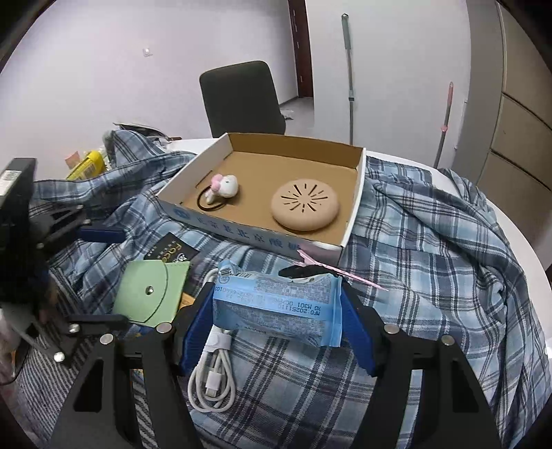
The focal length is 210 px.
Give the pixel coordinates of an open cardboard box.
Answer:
[355,193]

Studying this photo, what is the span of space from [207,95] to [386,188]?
3.262 ft

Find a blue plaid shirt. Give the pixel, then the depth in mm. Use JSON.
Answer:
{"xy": [431, 249], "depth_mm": 197}

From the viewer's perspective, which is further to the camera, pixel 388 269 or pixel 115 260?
pixel 115 260

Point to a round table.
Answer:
(515, 243)

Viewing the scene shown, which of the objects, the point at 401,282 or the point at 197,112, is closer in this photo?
the point at 401,282

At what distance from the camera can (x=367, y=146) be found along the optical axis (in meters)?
1.210

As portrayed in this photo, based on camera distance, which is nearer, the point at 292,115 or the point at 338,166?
the point at 338,166

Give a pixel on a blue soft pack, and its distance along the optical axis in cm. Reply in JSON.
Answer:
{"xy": [276, 304], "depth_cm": 10.2}

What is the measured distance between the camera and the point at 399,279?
0.170 m

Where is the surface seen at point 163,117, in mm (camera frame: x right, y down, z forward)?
(-1000, -1017, 1512)

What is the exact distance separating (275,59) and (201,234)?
3.577m

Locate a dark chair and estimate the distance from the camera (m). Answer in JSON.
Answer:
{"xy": [242, 100], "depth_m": 0.905}

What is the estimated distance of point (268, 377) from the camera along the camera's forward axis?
136 millimetres

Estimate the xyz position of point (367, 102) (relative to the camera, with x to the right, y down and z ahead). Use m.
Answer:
(0.549, -0.763, 1.004)

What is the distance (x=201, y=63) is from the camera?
1.577 metres

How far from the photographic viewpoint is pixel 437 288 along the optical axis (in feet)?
0.537

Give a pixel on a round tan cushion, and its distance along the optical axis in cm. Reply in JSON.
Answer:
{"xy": [304, 207], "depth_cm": 23.9}

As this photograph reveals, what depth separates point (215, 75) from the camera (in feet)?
2.528

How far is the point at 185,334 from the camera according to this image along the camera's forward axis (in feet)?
0.238

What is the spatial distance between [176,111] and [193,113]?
0.744 feet

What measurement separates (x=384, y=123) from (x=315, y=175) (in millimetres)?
1116

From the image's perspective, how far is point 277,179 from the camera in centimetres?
30.3
